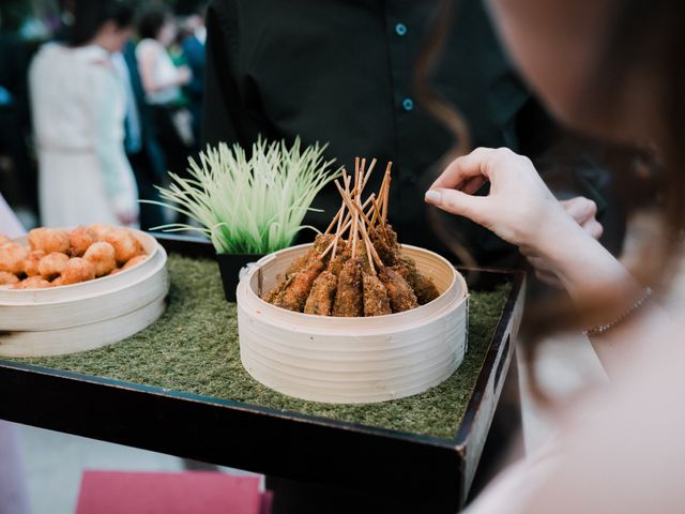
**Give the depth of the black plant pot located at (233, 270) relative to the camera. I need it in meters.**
1.043 m.

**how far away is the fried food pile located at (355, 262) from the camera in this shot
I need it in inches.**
35.1 in.

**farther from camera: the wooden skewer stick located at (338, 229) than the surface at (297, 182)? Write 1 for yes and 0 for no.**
0

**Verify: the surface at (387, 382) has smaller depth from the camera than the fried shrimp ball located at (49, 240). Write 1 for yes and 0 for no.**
1

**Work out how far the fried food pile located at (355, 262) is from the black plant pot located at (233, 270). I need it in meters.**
0.195 m.

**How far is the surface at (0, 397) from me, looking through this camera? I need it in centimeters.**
91.5 cm.

